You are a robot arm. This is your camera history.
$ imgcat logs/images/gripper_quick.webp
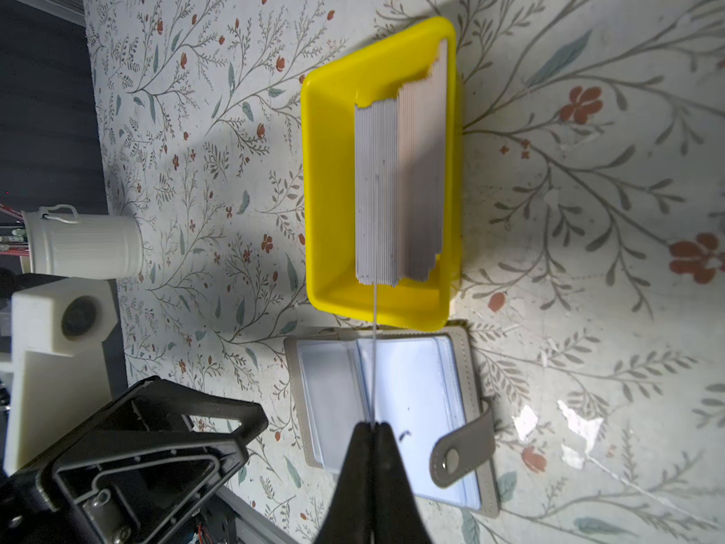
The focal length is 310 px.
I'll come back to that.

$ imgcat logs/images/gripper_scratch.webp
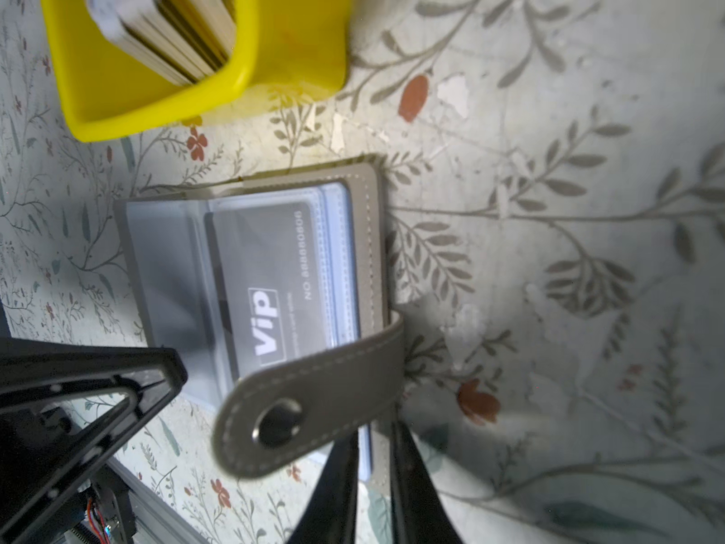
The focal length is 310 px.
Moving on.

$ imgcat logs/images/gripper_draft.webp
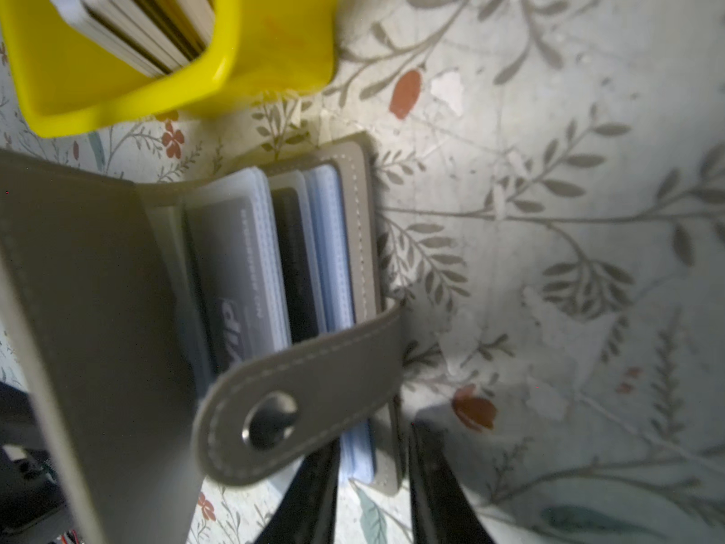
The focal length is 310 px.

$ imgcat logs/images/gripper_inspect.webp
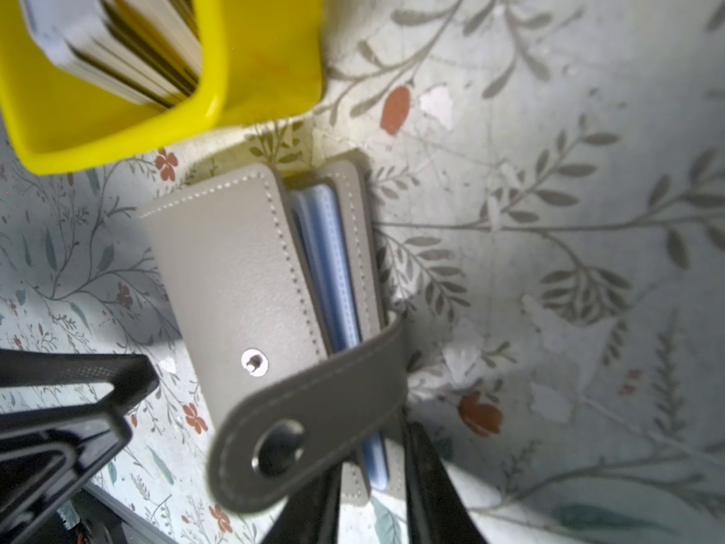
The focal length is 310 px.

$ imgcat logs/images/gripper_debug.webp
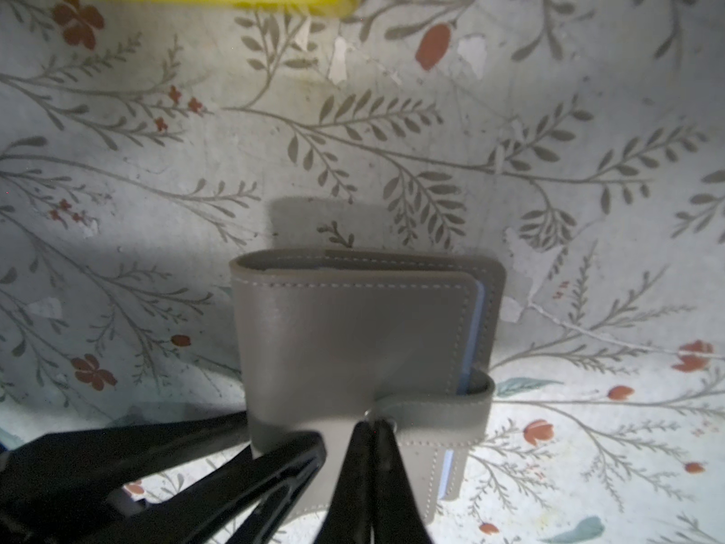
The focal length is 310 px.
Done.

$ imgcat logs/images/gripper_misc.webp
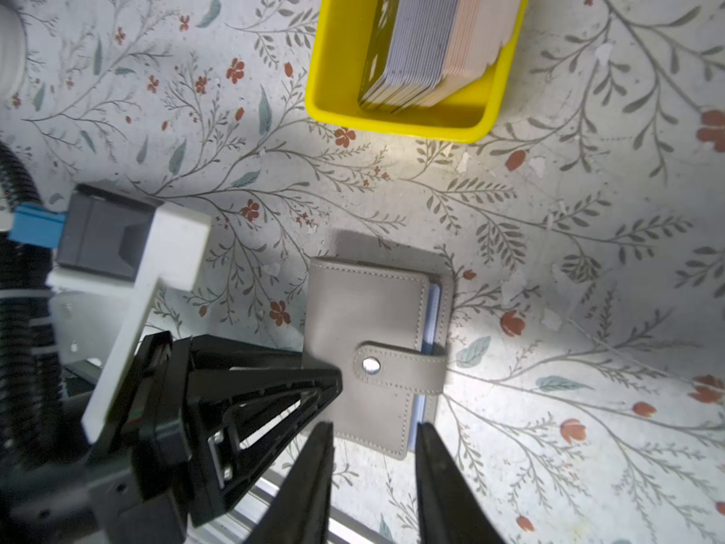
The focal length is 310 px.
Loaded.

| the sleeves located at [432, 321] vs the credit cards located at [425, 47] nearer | credit cards |
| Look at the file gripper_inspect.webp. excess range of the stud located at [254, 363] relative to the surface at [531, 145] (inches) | 1.3 |
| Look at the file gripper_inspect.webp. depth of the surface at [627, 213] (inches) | 2.3 |
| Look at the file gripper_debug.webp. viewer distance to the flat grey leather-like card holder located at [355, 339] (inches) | 3.5 |
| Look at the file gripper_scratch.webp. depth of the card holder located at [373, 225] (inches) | 3.5 |
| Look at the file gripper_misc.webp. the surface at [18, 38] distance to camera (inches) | 13.3 |
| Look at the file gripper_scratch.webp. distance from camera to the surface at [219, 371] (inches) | 5.5 |
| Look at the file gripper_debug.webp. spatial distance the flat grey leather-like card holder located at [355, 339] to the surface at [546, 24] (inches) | 3.7 |
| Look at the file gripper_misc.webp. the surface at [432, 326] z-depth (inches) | 6.4 |
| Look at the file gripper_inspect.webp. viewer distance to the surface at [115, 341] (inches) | 7.7 |
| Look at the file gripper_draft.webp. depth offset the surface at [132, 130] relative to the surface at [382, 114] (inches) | 2.4 |
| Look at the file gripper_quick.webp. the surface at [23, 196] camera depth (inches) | 20.6 |
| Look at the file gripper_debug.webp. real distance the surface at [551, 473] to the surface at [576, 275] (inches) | 3.3 |
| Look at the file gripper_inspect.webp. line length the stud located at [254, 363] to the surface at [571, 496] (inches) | 3.7 |
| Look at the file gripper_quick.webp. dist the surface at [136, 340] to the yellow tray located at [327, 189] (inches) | 20.3 |
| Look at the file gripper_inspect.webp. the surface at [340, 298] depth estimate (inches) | 3.5 |
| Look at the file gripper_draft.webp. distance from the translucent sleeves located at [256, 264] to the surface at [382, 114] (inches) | 2.1 |
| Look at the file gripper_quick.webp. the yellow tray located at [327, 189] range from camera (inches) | 7.6 |
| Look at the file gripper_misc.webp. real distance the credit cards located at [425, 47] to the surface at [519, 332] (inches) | 5.3 |
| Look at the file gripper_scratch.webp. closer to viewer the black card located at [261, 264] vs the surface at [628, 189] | surface at [628, 189] |
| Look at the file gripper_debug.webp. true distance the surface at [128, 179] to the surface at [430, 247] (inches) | 4.0 |
